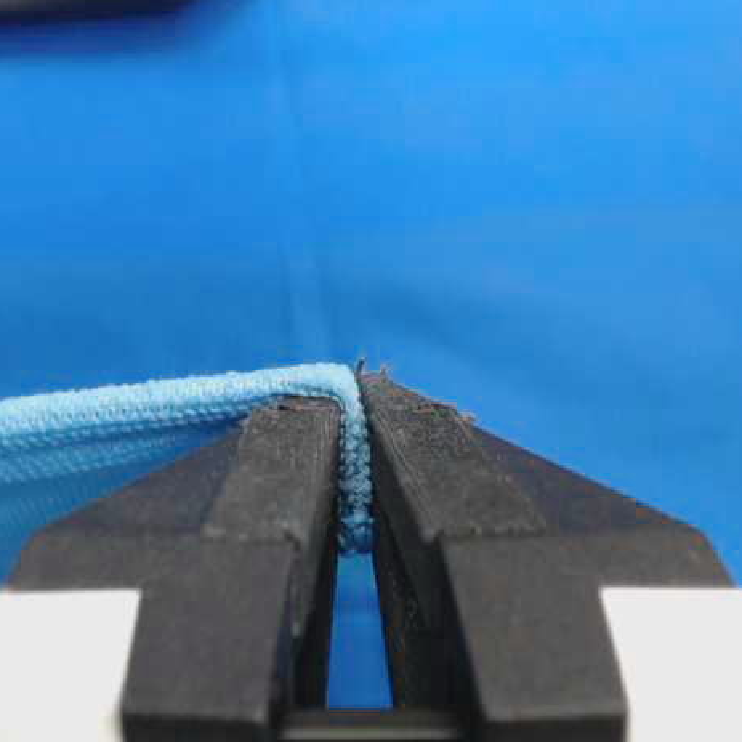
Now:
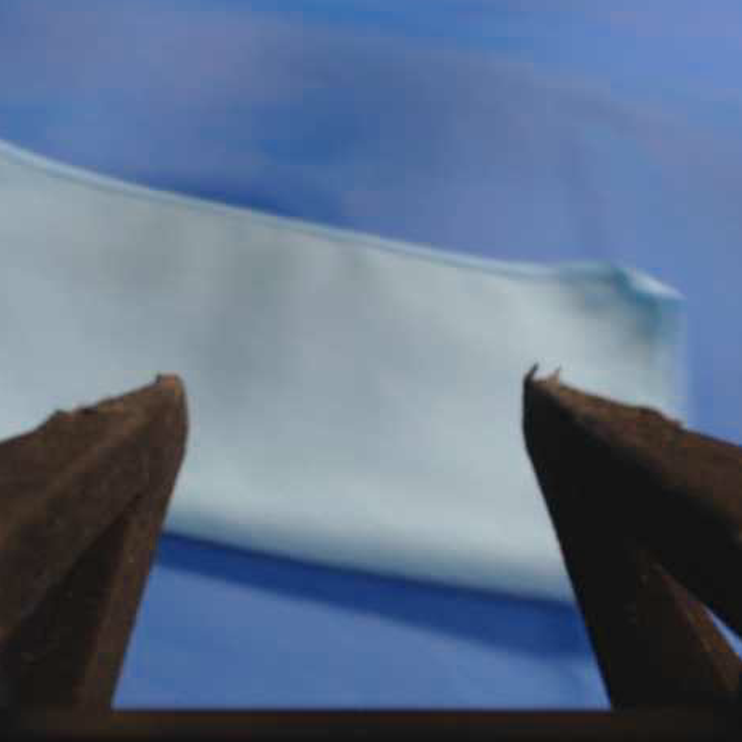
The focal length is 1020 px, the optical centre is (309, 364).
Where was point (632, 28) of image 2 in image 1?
[377, 106]
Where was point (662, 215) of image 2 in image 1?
hidden
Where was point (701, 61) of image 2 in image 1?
[483, 139]
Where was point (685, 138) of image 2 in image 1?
[475, 298]
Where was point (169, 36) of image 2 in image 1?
out of view
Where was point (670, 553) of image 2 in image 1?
on the gripper
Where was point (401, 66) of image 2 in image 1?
[38, 289]
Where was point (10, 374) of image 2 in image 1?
out of view
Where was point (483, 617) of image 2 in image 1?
out of view
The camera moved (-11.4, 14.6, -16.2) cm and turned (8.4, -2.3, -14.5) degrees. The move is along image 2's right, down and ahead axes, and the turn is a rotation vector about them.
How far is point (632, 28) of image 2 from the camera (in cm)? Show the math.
Match in image 1: (377, 106)
Lens distortion: small
Without the rotation = (377, 106) rotated by (-8.4, 2.3, 14.5) degrees = (458, 288)
Disparity in y = 288 - 28 = 260 px
Pixels from centre = 288 - 364 = -76 px
Depth = (focal length × move down - pixels from centre × move ahead) / disparity = (1020 × 14.6 - (-76) × (-16.2)) / 260 = (14892 - 1231.2) / 260 = 13660.8 / 260 = 52.5 cm
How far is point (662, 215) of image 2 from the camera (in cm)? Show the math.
Match in image 1: hidden, so can't triangulate
Depth by eye ≈ 44.3 cm
